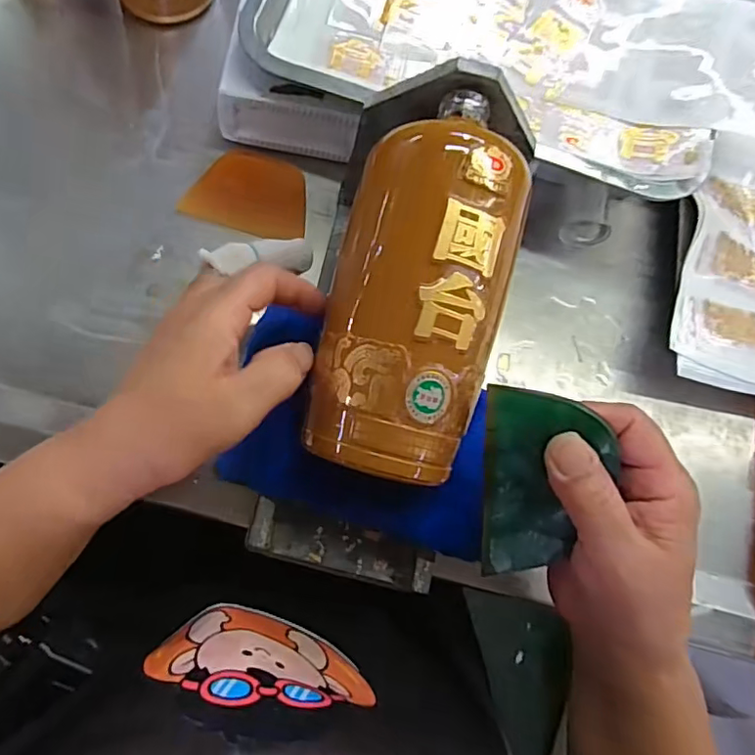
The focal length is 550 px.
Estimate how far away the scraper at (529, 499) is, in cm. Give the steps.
Opposite edges: (521, 388), (521, 571)
True size ~ 8.3 cm
Size in the image = 571 - 388 = 183 px
Distance from the camera = focal length * true size / size in the image = 550 * 8.3 / 183 = 24.9 cm
